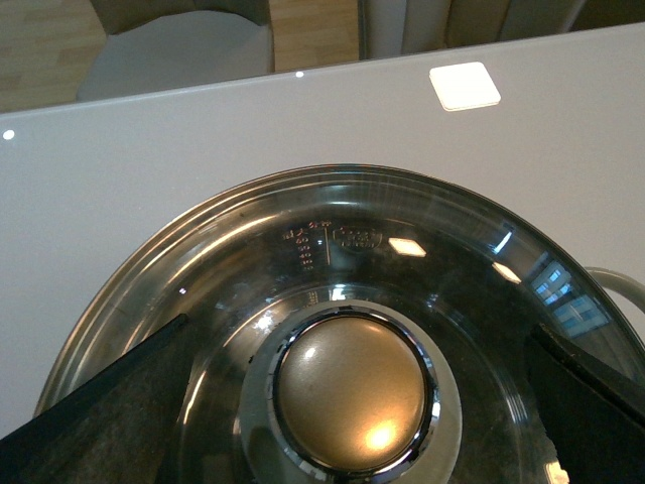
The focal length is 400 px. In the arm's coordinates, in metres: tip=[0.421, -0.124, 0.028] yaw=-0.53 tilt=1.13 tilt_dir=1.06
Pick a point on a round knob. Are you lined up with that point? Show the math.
Round knob: at (350, 390)
Going straight down, the gripper lands at: (354, 348)
Offset right in the picture ~ -0.001 m
Offset up in the picture ~ -0.011 m
Picture right, in the arm's axes = (cos(yaw), sin(yaw)) = (cos(-0.53), sin(-0.53)) = (0.863, -0.506)
Picture up, in the arm's axes = (-sin(yaw), cos(yaw)) = (0.506, 0.863)
Move = offset right * picture right + offset up * picture up = -0.001 * (0.863, -0.506) + (-0.011) * (0.506, 0.863) = (-0.006, -0.009) m
Goal = tip + move = (0.421, -0.124) + (-0.006, -0.009) = (0.415, -0.133) m
Distance to move = sqrt((-0.006)**2 + (-0.009)**2) = 0.011 m
Lined up (within 0.02 m)? 0.011 < 0.02, so yes
